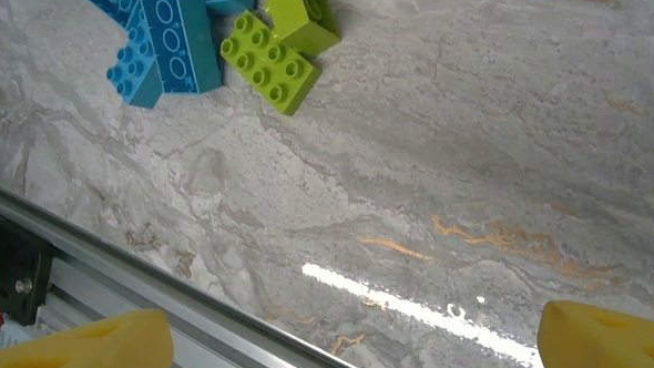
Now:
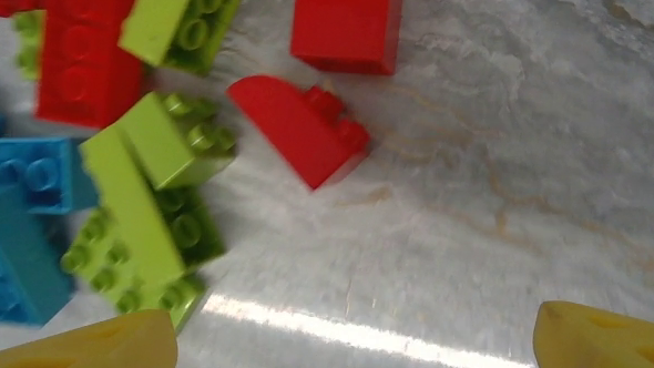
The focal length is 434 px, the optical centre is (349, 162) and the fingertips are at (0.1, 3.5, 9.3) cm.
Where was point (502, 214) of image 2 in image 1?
out of view
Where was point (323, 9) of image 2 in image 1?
out of view
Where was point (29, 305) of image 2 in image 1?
[193, 77]
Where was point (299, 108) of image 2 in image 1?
out of view
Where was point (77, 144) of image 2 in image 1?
out of view
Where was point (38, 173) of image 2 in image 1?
out of view
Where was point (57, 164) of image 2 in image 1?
out of view
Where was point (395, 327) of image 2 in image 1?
[476, 89]
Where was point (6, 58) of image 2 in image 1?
out of view
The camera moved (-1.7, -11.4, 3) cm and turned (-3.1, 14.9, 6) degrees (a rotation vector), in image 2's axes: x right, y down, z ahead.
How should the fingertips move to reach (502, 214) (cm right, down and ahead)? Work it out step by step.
In image 1: out of view, so can't triangulate
Depth ≈ 16.1 cm
Right of the camera = (x − centre x) × depth / focal length = (502 − 349) × 16.1 / 434 = 5.7 cm
Down from the camera = (y − centre y) × depth / focal length = (214 − 162) × 16.1 / 434 = 1.9 cm
From the fingertips = (right, down, depth) − fingertips = (5.7, 1.9, 16.1) − (0.1, 3.5, 9.3) = (5.6, -1.6, 6.8) cm
If I closed now, would that point be between the fingertips? no
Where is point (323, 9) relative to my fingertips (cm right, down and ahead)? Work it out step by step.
In image 1: out of view, so can't triangulate
Depth ≈ 14.2 cm
Right of the camera = (x − centre x) × depth / focal length = (323 − 349) × 14.2 / 434 = -0.9 cm
Down from the camera = (y − centre y) × depth / focal length = (9 − 162) × 14.2 / 434 = -5.0 cm
From the fingertips = (right, down, depth) − fingertips = (-0.9, -5.0, 14.2) − (0.1, 3.5, 9.3) = (-1.0, -8.5, 4.9) cm
If I closed now, would that point be between the fingertips? no
